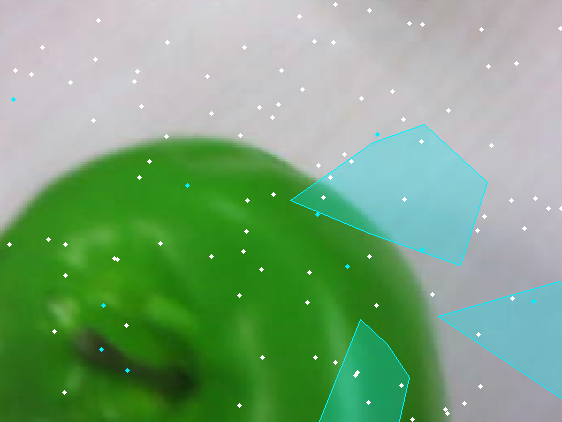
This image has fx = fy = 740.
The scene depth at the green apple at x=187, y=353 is 99 mm.
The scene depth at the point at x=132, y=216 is 103 mm.
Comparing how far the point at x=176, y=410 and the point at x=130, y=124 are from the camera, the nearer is the point at x=176, y=410.
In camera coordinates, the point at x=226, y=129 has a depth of 172 mm.
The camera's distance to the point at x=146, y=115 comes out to 174 mm.
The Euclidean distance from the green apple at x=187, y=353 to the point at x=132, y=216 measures 20 mm.
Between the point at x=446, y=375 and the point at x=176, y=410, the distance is 80 mm.
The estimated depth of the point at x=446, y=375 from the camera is 160 mm.
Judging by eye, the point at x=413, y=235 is 165 mm from the camera.
